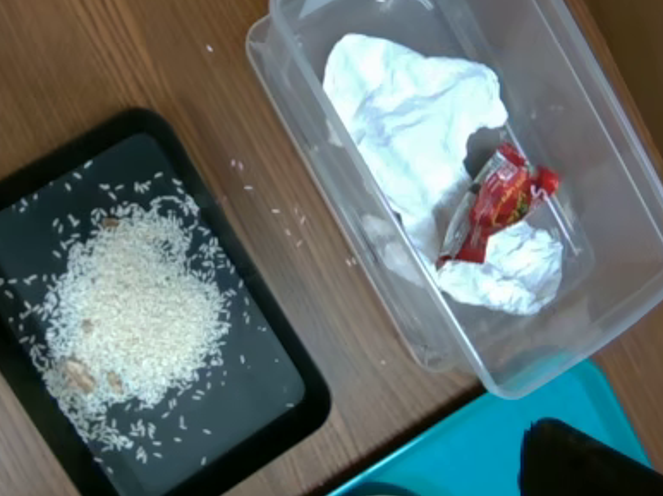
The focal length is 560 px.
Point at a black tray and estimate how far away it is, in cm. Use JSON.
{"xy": [261, 407], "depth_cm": 44.0}
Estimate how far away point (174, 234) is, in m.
0.431
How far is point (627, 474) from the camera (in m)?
0.072
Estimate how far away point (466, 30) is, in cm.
46.7
